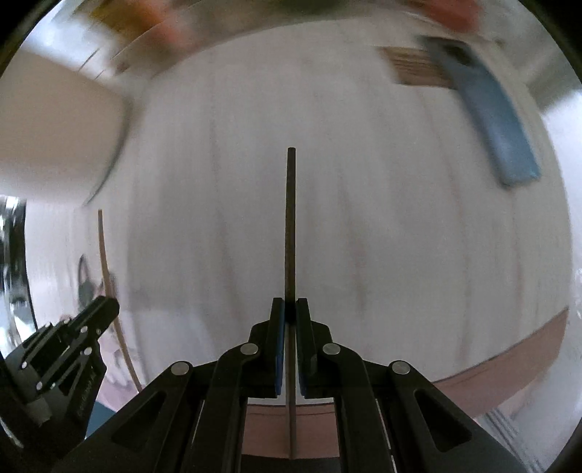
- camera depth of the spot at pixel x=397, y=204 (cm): 10
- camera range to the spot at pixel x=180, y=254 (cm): 13
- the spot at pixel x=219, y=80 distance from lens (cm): 12
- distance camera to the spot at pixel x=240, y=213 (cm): 12
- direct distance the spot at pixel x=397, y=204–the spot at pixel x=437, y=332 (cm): 7
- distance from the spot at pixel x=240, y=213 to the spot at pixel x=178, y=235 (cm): 5
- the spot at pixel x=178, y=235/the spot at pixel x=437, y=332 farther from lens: spot at pixel x=178, y=235
